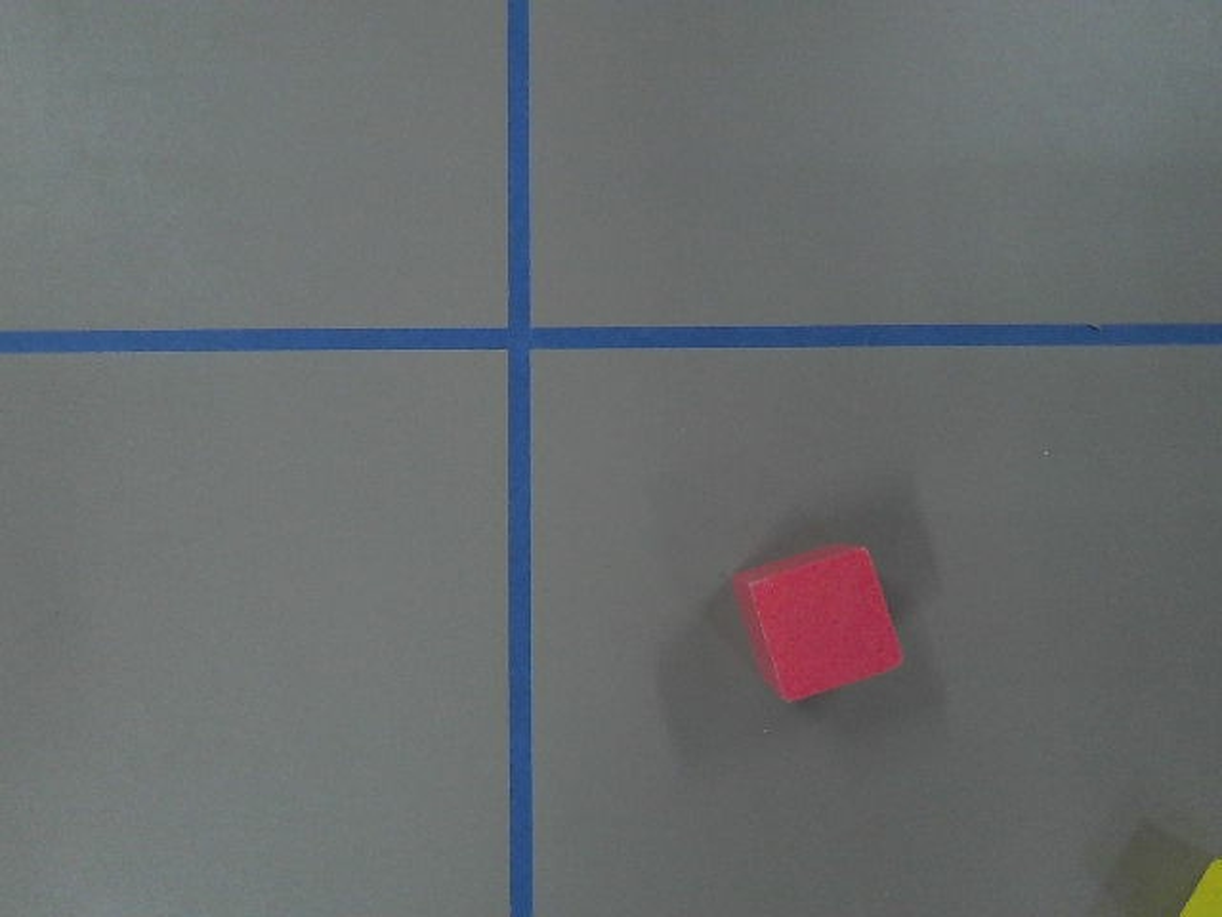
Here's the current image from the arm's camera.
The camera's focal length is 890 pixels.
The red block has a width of 55 millimeters.
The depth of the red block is 352 millimeters.
